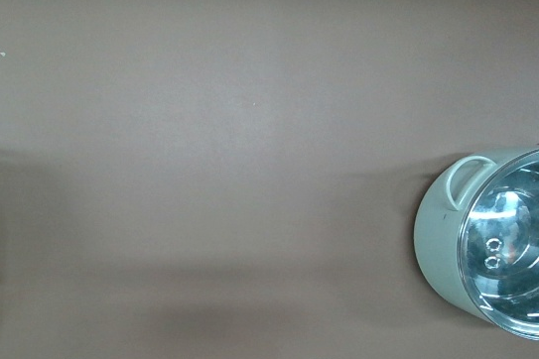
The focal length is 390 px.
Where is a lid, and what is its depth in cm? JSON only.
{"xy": [500, 225], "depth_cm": 55.0}
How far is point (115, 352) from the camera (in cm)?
61.9
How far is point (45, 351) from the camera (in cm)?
62.1
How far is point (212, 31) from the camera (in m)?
0.564
